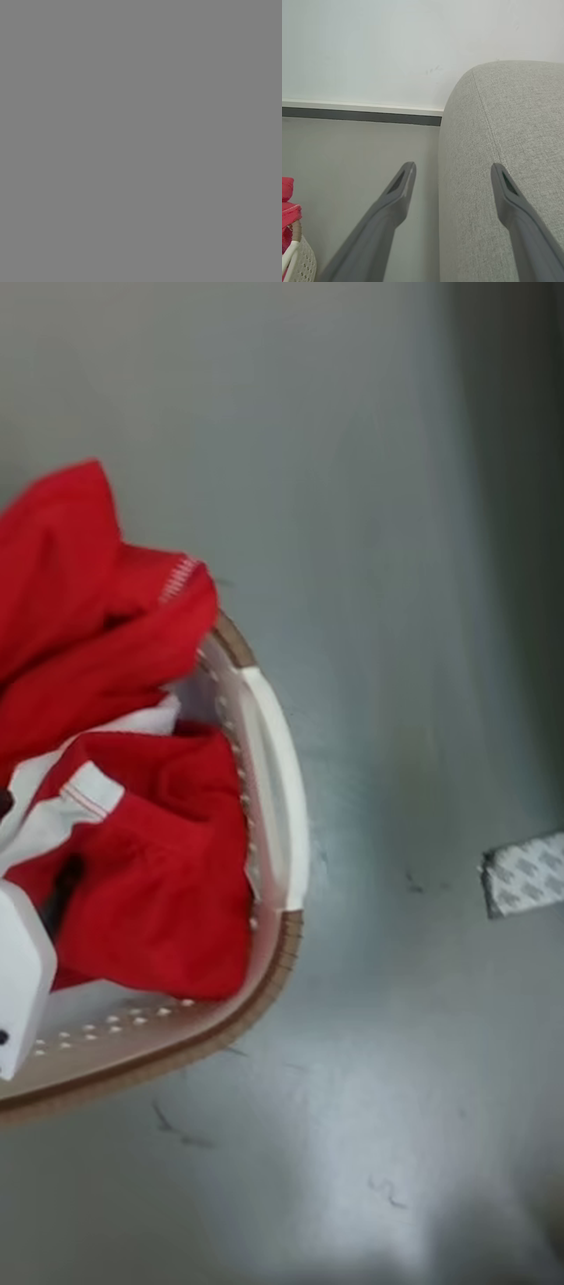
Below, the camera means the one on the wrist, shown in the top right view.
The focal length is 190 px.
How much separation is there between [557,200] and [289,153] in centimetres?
66.9

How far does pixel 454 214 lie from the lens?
0.617ft

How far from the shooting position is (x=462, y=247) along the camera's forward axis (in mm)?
157

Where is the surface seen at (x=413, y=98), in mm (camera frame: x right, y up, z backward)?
(-31, 138, -658)

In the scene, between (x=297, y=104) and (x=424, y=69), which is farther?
(x=297, y=104)

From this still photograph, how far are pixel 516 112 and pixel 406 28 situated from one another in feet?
1.44

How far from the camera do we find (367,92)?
653mm

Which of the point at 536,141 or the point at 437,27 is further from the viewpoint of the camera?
the point at 437,27

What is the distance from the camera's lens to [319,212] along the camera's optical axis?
0.47 m

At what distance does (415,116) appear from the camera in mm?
692

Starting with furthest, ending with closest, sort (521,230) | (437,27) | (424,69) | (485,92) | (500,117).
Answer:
1. (424,69)
2. (437,27)
3. (485,92)
4. (500,117)
5. (521,230)

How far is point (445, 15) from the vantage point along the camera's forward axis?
0.49m

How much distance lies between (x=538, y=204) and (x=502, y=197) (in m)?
0.07

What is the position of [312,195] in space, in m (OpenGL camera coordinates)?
(-0.267, -0.134, -0.499)

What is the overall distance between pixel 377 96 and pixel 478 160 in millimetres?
538

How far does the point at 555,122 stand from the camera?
0.562 ft

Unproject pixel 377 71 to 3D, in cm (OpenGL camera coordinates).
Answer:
(-13.1, 20.2, -60.7)

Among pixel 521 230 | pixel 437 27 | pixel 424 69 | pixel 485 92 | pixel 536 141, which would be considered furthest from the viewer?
pixel 424 69

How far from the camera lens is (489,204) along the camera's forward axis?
0.15m

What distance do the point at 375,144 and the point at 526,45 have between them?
536mm

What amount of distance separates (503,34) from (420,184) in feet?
1.53

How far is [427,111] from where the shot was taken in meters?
0.67
